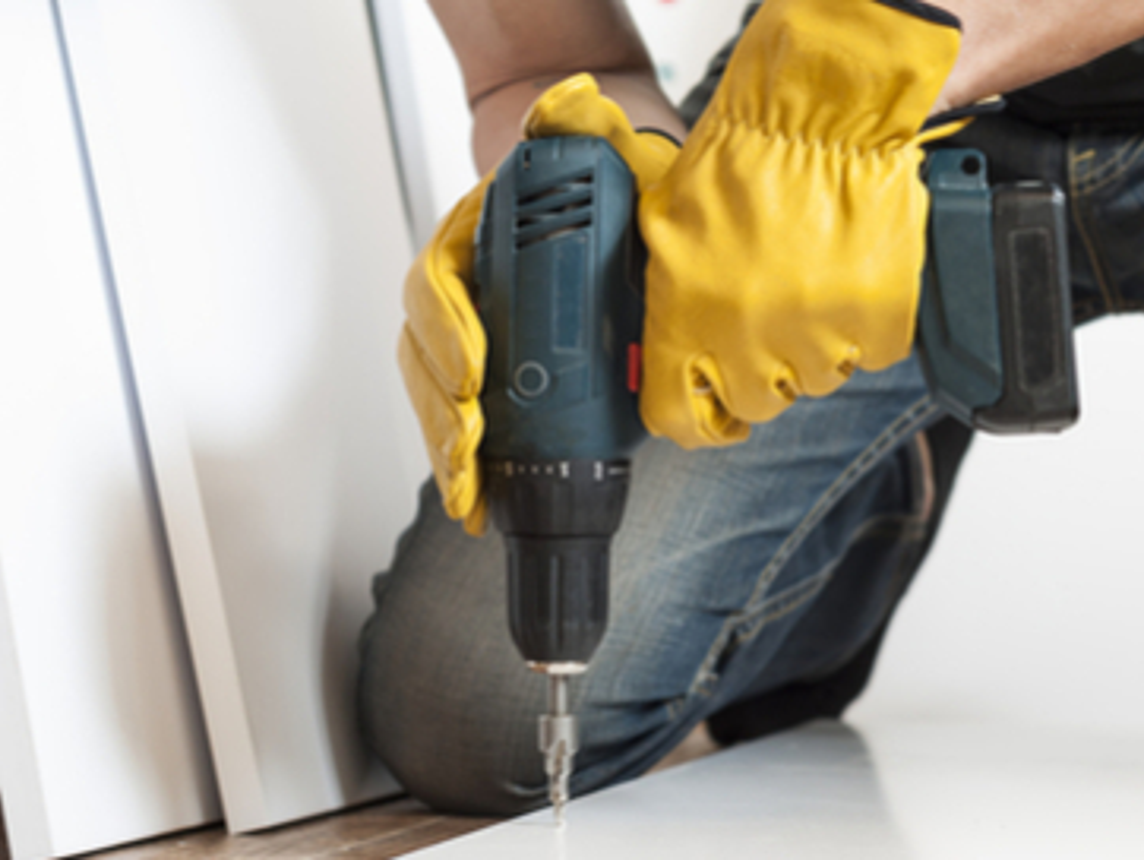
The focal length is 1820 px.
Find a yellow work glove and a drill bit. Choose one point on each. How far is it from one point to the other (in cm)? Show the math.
Yellow work glove: at (453, 308), depth ≈ 67.4 cm
Drill bit: at (557, 741), depth ≈ 68.4 cm
Offset in the image plane ≈ 16.7 cm
Depth offset = 68.4 − 67.4 = 1.0 cm
Total distance = √(offset in the image plane² + depth offset²) = √(16.7² + 1.0²) = 16.7 cm
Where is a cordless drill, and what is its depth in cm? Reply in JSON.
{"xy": [595, 365], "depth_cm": 66.3}
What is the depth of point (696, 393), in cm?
67.5
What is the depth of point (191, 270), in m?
0.785
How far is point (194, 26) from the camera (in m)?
0.820
